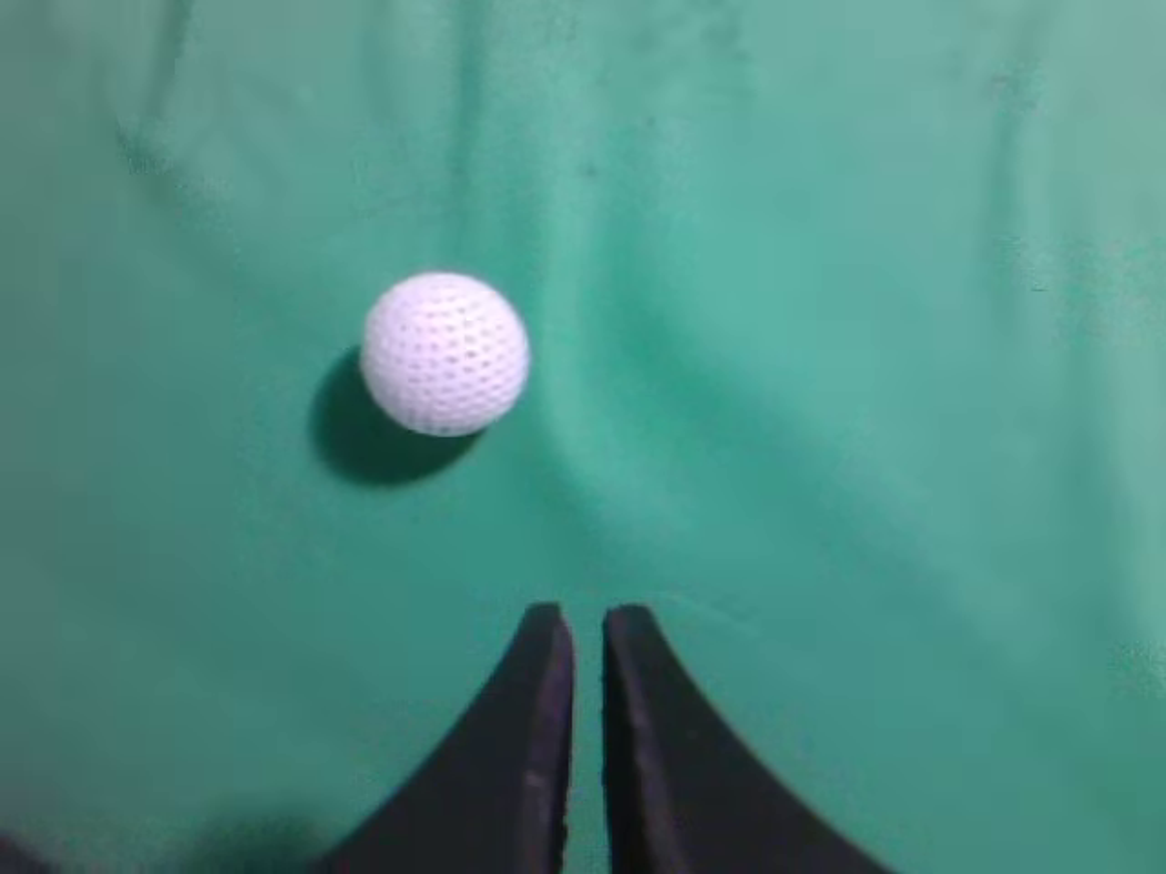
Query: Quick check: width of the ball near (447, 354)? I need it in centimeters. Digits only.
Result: 4.0
